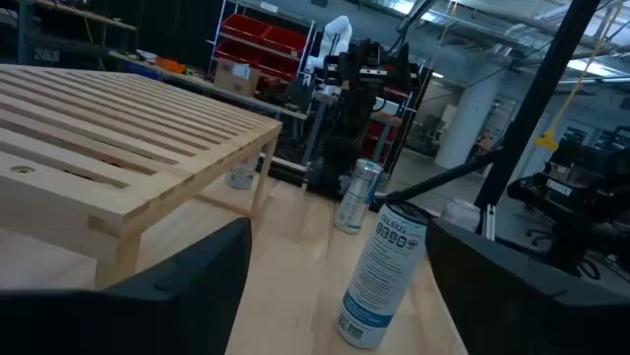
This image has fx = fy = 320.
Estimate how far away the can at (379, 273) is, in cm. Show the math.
Actual span ≈ 5.5 cm
Edges: (357, 264), (408, 285)
Span in the image = √((408 - 357)² + (285 - 264)²) = 55 px
Distance from the camera = focal length · actual span / span in the image = 320 · 5.5 / 55 = 32.0 cm
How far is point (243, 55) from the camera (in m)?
3.981
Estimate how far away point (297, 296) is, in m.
0.393
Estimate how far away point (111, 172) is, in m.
0.174
